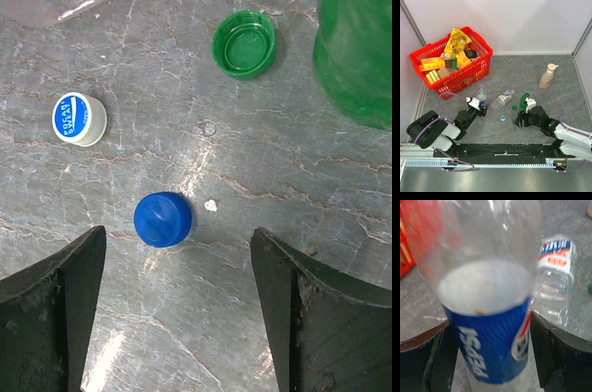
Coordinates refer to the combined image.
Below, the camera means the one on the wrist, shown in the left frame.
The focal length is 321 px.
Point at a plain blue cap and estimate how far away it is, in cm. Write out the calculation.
Pixel: (161, 217)
Endpoints: (133, 220), (192, 220)
Apparent size = 192 - 133 = 59 px
Real size: about 3.2 cm
Depth = focal length * real size / apparent size = 321 * 3.2 / 59 = 17.4 cm
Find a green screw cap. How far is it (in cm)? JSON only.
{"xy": [245, 43], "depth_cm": 16.0}
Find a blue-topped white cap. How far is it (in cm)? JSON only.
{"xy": [79, 118], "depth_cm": 18.3}
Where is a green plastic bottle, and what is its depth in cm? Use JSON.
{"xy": [380, 57], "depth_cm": 7.6}
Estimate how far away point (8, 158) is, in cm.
22.6
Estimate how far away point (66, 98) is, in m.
0.186
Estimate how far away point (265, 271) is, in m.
0.125
